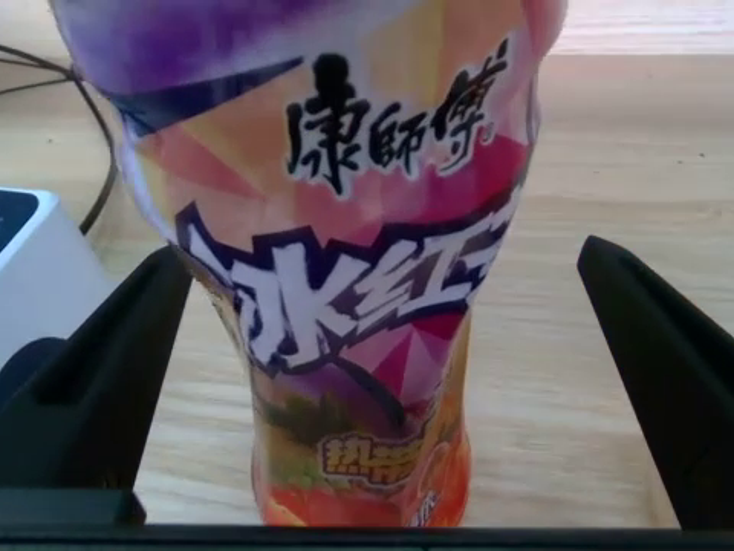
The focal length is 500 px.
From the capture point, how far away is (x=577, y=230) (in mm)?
263

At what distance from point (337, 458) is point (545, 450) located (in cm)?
11.1

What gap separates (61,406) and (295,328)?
0.129 feet

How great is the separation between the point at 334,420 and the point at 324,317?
2.9cm

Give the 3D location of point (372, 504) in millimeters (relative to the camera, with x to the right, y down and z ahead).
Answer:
(1, 48, 105)

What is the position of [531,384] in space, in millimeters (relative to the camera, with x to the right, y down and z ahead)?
(65, 43, 197)

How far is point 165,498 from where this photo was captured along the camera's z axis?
0.572 feet

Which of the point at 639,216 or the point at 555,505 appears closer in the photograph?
the point at 555,505

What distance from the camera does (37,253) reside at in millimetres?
171

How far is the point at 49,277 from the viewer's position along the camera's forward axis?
177 millimetres

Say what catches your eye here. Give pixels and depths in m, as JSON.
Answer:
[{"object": "bottle", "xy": [355, 306], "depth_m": 0.064}]

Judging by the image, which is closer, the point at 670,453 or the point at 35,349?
the point at 670,453

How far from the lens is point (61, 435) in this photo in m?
0.068

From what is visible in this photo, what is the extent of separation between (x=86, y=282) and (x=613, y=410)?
0.685 ft

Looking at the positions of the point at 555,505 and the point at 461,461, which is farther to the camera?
the point at 555,505

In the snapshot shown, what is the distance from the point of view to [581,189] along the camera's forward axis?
28.9cm

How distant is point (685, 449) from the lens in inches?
3.35

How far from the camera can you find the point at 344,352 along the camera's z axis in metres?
0.071
